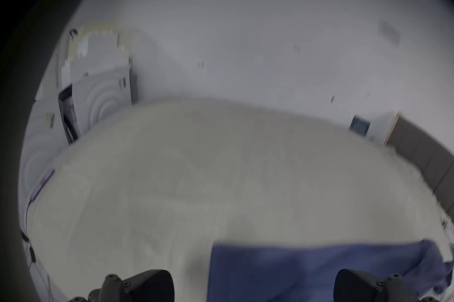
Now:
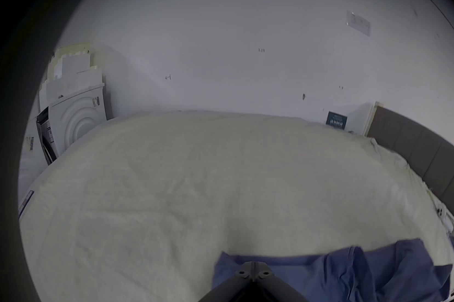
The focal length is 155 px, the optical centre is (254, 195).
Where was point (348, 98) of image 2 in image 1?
[372, 106]
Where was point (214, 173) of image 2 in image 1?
[273, 168]
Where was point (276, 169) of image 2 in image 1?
[321, 170]
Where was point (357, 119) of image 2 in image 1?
[379, 126]
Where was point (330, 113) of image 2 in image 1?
[355, 118]
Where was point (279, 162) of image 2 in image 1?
[322, 164]
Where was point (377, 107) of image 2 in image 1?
[399, 118]
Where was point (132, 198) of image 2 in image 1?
[197, 185]
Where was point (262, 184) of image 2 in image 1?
[313, 183]
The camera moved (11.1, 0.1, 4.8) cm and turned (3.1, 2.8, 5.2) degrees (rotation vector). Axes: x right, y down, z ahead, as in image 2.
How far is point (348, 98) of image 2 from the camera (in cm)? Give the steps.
Same point in image 1: (372, 106)
Lens distortion: too large to triangulate
Estimated depth ≈ 89.9 cm
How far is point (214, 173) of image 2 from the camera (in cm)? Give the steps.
Same point in image 1: (273, 168)
Lens distortion: small
With the camera's turn undone = (273, 168) rotated by (-3.1, -2.8, -5.2) degrees = (263, 175)
Disparity in x = 263 − 214 = 49 px
Pixels from centre = 263 − 254 = 9 px
Depth = (focal length × move right − pixels from centre × move ahead) / disparity = (155 × 11.1 − 9 × 4.8) / 49 = (1720.5 − 43.2) / 49 = 1677.3 / 49 = 34.2 cm
